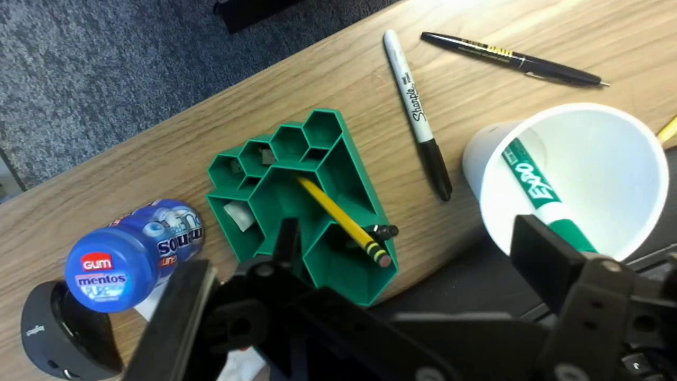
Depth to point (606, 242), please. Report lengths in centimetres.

21.4 centimetres

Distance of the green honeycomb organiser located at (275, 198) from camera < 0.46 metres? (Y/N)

Y

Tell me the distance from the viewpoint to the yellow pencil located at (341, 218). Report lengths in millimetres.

228 millimetres

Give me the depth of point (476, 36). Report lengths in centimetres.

28.3 centimetres

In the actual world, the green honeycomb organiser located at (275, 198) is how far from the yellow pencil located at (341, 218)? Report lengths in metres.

0.093 metres

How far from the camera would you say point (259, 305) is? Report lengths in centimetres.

11.3 centimetres

